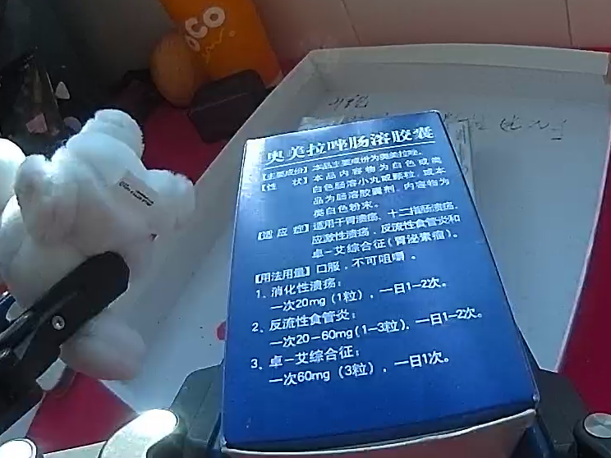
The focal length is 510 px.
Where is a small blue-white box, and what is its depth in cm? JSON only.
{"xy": [376, 361], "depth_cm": 7.8}
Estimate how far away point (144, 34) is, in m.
0.540
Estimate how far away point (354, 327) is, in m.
0.083
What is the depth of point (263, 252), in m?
0.097
